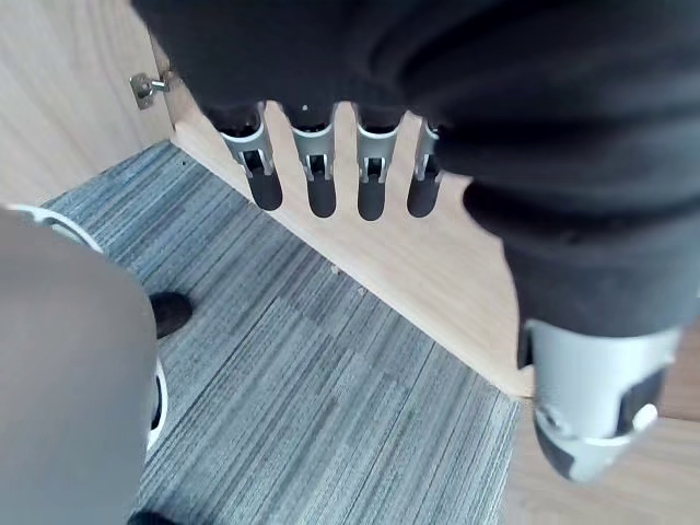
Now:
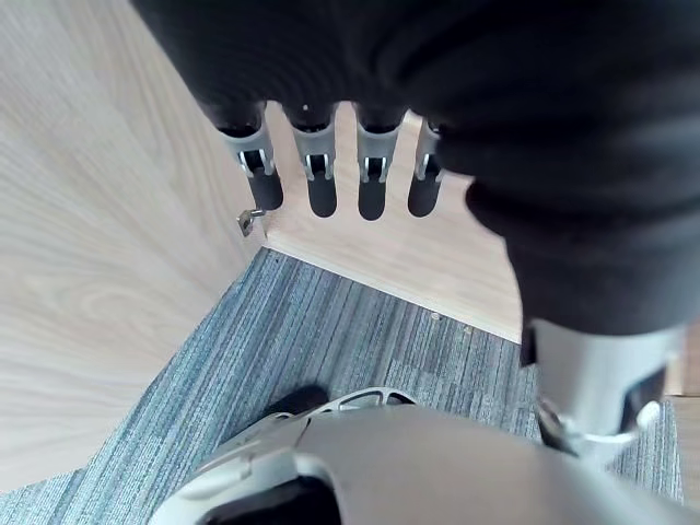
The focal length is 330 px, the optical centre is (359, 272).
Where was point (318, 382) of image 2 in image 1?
[190, 296]
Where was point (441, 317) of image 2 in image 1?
[339, 272]
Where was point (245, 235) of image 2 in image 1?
[140, 107]
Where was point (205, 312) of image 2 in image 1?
[74, 180]
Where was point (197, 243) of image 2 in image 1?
[65, 77]
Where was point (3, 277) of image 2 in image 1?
out of view
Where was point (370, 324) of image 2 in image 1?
[265, 256]
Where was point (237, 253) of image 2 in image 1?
[127, 124]
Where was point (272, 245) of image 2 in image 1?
[181, 143]
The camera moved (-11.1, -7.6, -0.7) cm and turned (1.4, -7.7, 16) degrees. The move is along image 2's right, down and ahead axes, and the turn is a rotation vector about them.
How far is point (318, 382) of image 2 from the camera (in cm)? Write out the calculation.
Same point in image 1: (190, 296)
Lens distortion: small
Without the rotation = (190, 296) rotated by (-1.4, 7.7, -16) degrees = (255, 340)
Shift in x = 255 - 318 = -63 px
Pixels from centre = 255 - 359 = -104 px
Depth = (focal length · move right - pixels from centre · move ahead) / shift = (330 · (-11.1) - (-104) · (-0.7)) / (-63) = (-3663 - 72.8) / (-63) = -3735.8 / (-63) = 59.3 cm
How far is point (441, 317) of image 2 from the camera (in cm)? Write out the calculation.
Same point in image 1: (339, 272)
Lens distortion: small
Without the rotation = (339, 272) rotated by (-1.4, 7.7, -16) degrees = (385, 279)
Shift in x = 385 - 441 = -56 px
Pixels from centre = 385 - 359 = 26 px
Depth = (focal length · move right - pixels from centre · move ahead) / shift = (330 · (-11.1) - 26 · (-0.7)) / (-56) = (-3663 - (-18.2)) / (-56) = -3644.8 / (-56) = 65.1 cm
